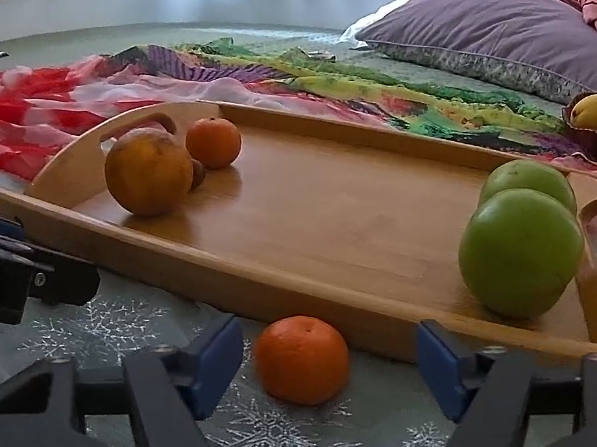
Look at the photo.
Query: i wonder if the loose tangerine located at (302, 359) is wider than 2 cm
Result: Yes.
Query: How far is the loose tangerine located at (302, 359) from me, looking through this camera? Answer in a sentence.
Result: From the lens, the loose tangerine located at (302, 359) is about 16.1 cm away.
